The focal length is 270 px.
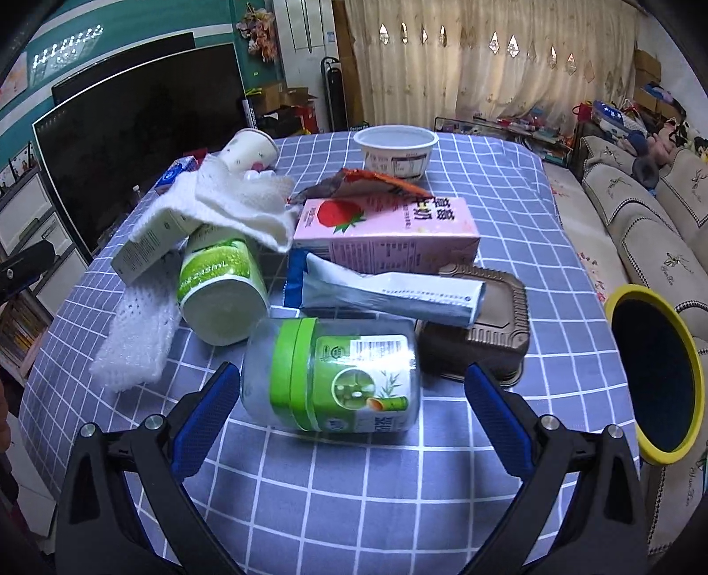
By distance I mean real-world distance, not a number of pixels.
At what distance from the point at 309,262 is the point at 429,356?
0.293ft

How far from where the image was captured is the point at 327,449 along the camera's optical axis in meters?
0.116

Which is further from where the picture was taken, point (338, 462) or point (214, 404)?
point (338, 462)

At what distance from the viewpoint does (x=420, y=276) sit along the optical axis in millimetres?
126

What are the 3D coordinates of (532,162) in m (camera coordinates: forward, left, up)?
(0.311, -0.273, 0.193)

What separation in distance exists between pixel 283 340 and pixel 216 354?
0.270 ft

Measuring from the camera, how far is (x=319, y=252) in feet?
0.576

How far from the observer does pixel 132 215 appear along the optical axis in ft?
1.180

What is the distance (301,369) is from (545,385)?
13.6 cm

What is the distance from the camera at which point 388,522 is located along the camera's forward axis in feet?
0.289

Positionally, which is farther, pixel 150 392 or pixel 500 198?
pixel 500 198

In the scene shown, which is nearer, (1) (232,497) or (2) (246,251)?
(1) (232,497)

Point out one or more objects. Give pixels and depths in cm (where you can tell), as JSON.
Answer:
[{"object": "tray", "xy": [482, 319], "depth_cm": 12.6}, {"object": "bin", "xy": [655, 376]}, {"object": "clear jar", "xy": [332, 376]}, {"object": "tablecloth", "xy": [354, 487], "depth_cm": 10.2}, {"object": "milk carton", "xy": [385, 235], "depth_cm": 16.5}]

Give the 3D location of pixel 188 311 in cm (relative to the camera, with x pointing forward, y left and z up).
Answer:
(12.9, 8.9, -1.2)

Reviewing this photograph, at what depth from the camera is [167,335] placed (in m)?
0.142

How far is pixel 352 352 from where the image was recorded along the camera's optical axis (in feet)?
0.332

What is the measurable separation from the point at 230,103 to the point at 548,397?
2.125 meters

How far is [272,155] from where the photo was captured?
1.087ft
